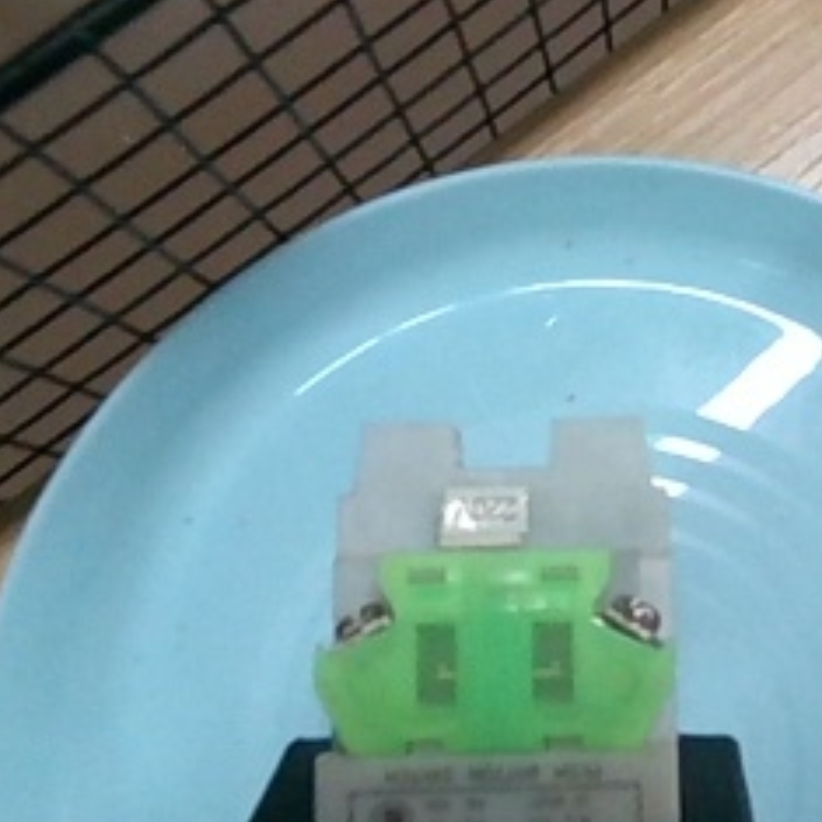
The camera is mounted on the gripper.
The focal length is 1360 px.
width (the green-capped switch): 2.0 cm
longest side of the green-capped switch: 3.7 cm
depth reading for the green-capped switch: 14.2 cm
